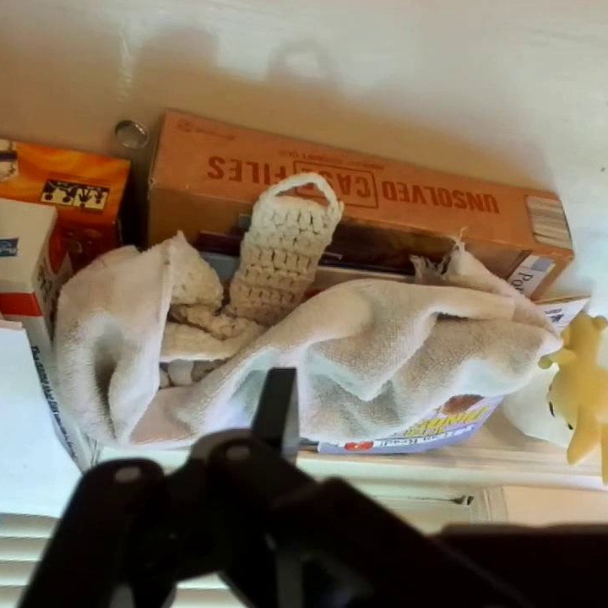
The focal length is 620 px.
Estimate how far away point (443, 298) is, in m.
0.33
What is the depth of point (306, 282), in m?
0.35
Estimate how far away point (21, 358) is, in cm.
31.2
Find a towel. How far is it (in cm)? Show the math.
Pixel: (393, 347)
Edge pixels: (55, 344), (553, 329)
Span in the image = sqrt((553 - 55)^2 + (344 - 329)^2) = 498 px
Actual span: about 26.9 cm
Distance = focal length * actual span / span in the image = 620 * 26.9 / 498 = 33.5 cm
